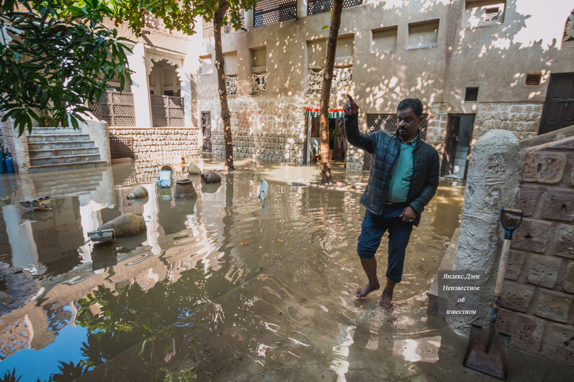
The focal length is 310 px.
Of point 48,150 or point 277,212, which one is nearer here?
point 277,212

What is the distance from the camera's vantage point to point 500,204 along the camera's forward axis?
2.38m

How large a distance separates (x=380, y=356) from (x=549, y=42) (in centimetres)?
1026

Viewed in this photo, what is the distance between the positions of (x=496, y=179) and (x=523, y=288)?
0.88 meters

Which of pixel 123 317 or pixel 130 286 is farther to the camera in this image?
pixel 130 286

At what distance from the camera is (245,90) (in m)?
15.5

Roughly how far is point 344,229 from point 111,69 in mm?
4094

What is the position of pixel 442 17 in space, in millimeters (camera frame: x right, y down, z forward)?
(4925, -5521, 9852)

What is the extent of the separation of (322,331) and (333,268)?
1278mm

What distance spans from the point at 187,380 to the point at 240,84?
1514 cm

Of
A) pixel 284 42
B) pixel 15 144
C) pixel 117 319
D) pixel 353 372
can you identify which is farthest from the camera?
pixel 284 42

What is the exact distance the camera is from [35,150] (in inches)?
444

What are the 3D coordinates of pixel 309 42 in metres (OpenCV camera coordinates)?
(0.96, -6.29, 13.16)

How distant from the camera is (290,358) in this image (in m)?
2.39

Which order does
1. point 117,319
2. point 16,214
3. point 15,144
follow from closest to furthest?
point 117,319
point 16,214
point 15,144

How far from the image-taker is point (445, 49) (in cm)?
991

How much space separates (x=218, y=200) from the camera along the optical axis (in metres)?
7.46

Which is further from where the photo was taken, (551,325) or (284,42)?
(284,42)

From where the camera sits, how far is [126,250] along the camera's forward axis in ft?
14.7

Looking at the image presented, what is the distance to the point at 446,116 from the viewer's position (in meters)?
10.3

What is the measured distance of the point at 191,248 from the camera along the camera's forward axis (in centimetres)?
456

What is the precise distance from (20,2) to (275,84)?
12638 mm

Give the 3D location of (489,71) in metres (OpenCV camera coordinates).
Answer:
(6.11, -3.60, 9.34)
